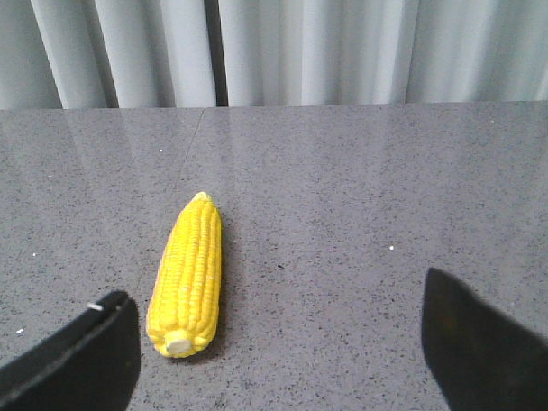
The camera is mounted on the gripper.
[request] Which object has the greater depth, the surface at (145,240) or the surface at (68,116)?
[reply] That would be the surface at (68,116).
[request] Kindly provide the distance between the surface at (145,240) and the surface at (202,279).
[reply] My estimate is 0.132 m.
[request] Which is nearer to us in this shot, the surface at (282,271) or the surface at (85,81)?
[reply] The surface at (282,271) is closer to the camera.
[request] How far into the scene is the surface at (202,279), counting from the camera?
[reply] I'd estimate 0.325 m.
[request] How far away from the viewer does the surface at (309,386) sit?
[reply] About 0.305 m from the camera.
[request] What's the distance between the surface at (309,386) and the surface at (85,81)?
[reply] Just about 0.588 m.
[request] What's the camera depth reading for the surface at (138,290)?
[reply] Roughly 0.380 m from the viewpoint.
